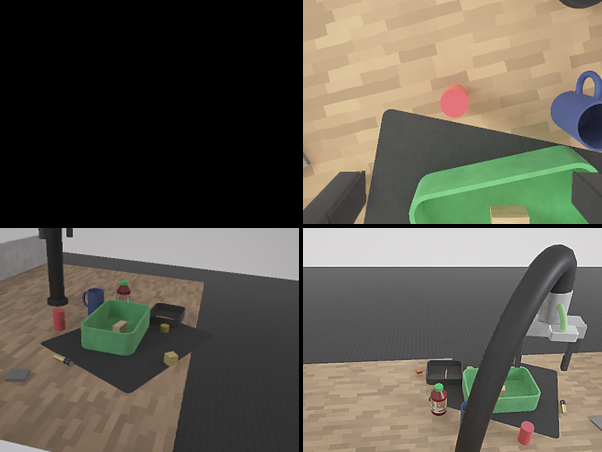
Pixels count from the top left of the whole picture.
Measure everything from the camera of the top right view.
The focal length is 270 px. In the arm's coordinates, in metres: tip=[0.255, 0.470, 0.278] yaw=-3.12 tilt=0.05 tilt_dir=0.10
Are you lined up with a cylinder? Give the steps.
Cylinder: at (454, 101)
Where the gripper would land: (465, 104)
Gap right in the picture ≈ -0.015 m
Gap up in the picture ≈ 0.005 m
Picture right, in the arm's axes = (cos(yaw), sin(yaw)) = (cos(-3.12), sin(-3.12)) = (-1.000, -0.022)
Picture up, in the arm's axes = (-sin(yaw), cos(yaw)) = (0.022, -1.000)
Move = gap right · picture right + gap up · picture up = -0.015 · (-1.000, -0.022) + 0.005 · (0.022, -1.000) = (0.015, -0.005) m
New position = tip + move = (0.255, 0.470) + (0.015, -0.005) = (0.270, 0.465) m
Length of the move = √(0.015² + (-0.005)²) = 0.016 m
Lined up (within 0.02 m)? 0.016 < 0.02, so yes
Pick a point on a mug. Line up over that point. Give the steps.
Mug: at (594, 121)
Where the gripper would land: (465, 104)
Gap right in the picture ≈ 0.203 m
Gap up in the picture ≈ -0.033 m
Picture right, in the arm's axes = (cos(yaw), sin(yaw)) = (cos(-3.12), sin(-3.12)) = (-1.000, -0.022)
Picture up, in the arm's axes = (-sin(yaw), cos(yaw)) = (0.022, -1.000)
Move = gap right · picture right + gap up · picture up = 0.203 · (-1.000, -0.022) + (-0.033) · (0.022, -1.000) = (-0.204, 0.029) m
New position = tip + move = (0.255, 0.470) + (-0.204, 0.029) = (0.051, 0.499) m
Length of the move = √((-0.204)² + 0.029²) = 0.206 m
Lined up before moving (within 0.02 m)? 0.206 ≥ 0.02, so no
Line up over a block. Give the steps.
Block: at (509, 219)
Where the gripper would land: (465, 104)
Gap right in the picture ≈ 0.071 m
Gap up in the picture ≈ -0.190 m
Picture right, in the arm's axes = (cos(yaw), sin(yaw)) = (cos(-3.12), sin(-3.12)) = (-1.000, -0.022)
Picture up, in the arm's axes = (-sin(yaw), cos(yaw)) = (0.022, -1.000)
Move = gap right · picture right + gap up · picture up = 0.071 · (-1.000, -0.022) + (-0.190) · (0.022, -1.000) = (-0.075, 0.188) m
New position = tip + move = (0.255, 0.470) + (-0.075, 0.188) = (0.180, 0.658) m
Length of the move = √((-0.075)² + 0.188²) = 0.202 m
Lined up before moving (within 0.02 m)? 0.202 ≥ 0.02, so no
